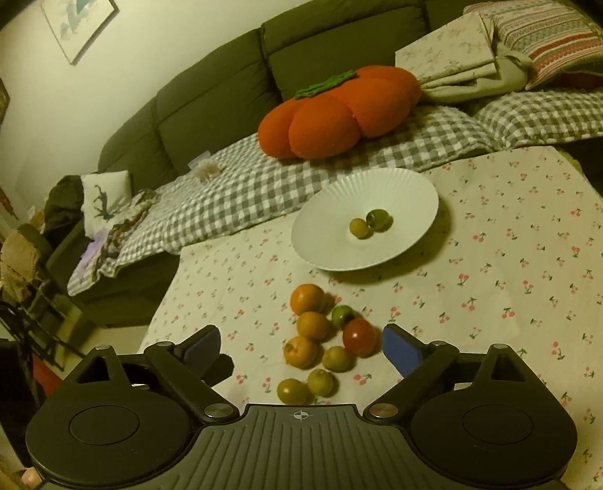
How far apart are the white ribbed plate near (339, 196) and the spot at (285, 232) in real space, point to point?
115 millimetres.
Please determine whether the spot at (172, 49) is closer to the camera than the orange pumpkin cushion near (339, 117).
No.
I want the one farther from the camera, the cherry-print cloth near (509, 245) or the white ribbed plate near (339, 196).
The white ribbed plate.
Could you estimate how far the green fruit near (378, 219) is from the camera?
369 millimetres.
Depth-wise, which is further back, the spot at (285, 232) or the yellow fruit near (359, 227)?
The spot at (285, 232).
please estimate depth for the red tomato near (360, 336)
253 millimetres.
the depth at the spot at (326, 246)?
380 millimetres.
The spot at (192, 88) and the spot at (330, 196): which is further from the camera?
The spot at (192, 88).
